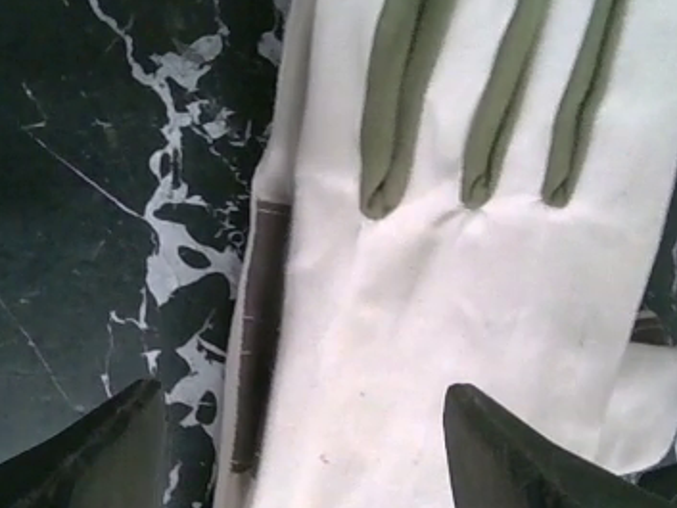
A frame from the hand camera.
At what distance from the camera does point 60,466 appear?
9.5 cm
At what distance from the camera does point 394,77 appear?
19.6 cm
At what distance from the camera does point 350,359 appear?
20.9 cm
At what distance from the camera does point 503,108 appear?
21.5 cm
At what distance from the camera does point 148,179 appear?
19.0 cm
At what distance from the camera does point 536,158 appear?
22.9 cm
